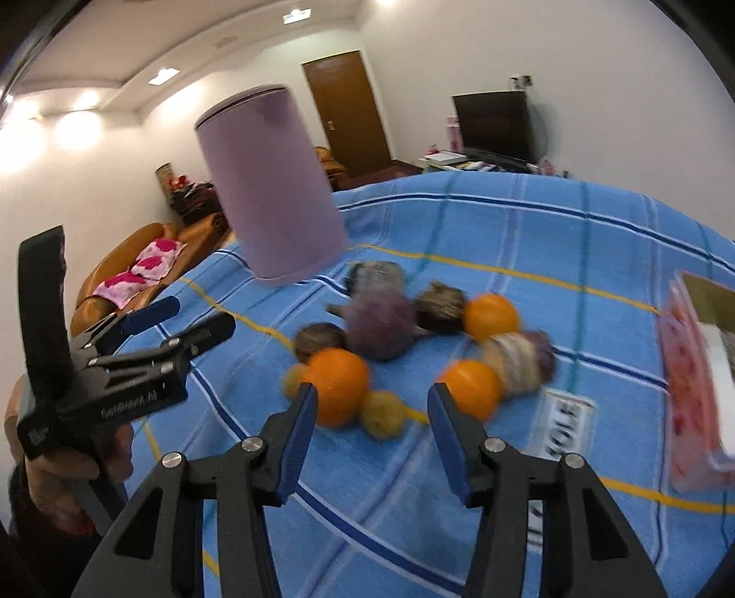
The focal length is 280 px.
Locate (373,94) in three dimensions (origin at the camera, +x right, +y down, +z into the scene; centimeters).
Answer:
(3.7, -331.8, 326.5)

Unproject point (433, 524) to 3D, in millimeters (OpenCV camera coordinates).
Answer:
(30, 99, 106)

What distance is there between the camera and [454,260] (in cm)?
26.5

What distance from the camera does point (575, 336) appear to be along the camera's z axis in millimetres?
164

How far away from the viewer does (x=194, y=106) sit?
8.527 feet

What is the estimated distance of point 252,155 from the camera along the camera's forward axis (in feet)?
0.765

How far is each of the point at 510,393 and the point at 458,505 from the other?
0.065 m

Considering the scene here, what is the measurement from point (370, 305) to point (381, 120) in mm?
4488

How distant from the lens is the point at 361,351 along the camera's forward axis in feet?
0.613

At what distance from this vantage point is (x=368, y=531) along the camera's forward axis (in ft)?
0.361

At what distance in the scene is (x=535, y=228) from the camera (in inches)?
9.14

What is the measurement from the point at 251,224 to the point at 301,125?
0.126m

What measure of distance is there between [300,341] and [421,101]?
314.2 centimetres

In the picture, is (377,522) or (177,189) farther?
(177,189)

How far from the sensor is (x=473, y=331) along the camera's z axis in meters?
0.180

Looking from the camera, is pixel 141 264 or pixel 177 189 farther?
pixel 177 189

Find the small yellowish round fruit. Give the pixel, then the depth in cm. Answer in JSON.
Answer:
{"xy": [382, 413], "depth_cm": 14.4}
